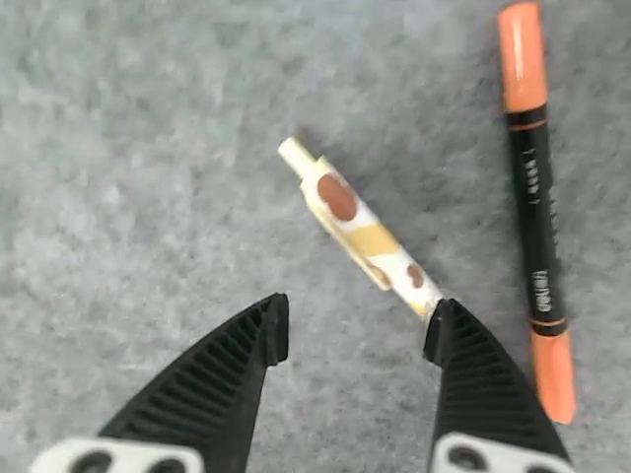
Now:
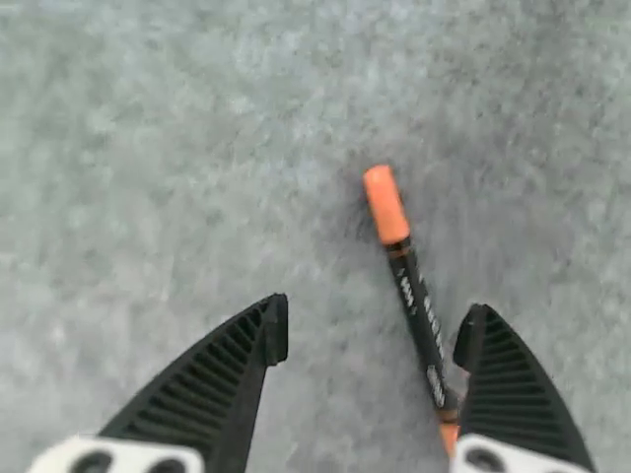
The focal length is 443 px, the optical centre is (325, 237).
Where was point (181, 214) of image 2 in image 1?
[252, 58]
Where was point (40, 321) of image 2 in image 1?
[91, 180]
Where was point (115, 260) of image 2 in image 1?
[173, 113]
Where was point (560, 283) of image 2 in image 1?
out of view
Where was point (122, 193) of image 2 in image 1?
[181, 26]
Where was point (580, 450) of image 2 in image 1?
on the gripper
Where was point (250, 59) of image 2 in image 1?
out of view
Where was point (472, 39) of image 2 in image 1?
out of view
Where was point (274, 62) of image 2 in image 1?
out of view
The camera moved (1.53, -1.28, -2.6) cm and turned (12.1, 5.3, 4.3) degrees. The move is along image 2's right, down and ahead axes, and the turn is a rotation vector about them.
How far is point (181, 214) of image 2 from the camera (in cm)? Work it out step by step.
Match in image 1: (252, 58)
Lens distortion: small
Without the rotation = (252, 58) rotated by (-12.1, -5.3, -4.3) degrees = (205, 164)
Shift in y = 164 - 214 = -50 px
Pixels from centre = 164 - 237 = -73 px
Depth = (focal length × move down - pixels from centre × move ahead) / shift = (443 × (-1.28) - (-73) × (-2.6)) / (-50) = (-567.04 - 189.8) / (-50) = -756.84 / (-50) = 15.1 cm
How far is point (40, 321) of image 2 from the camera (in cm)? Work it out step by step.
Match in image 1: (91, 180)
Lens distortion: small
Without the rotation = (91, 180) rotated by (-12.1, -5.3, -4.3) degrees = (36, 294)
Shift in y = 294 - 321 = -27 px
Pixels from centre = 294 - 237 = 57 px
Depth = (focal length × move down - pixels from centre × move ahead) / shift = (443 × (-1.28) - 57 × (-2.6)) / (-27) = (-567.04 - (-148.2)) / (-27) = -418.84 / (-27) = 15.5 cm
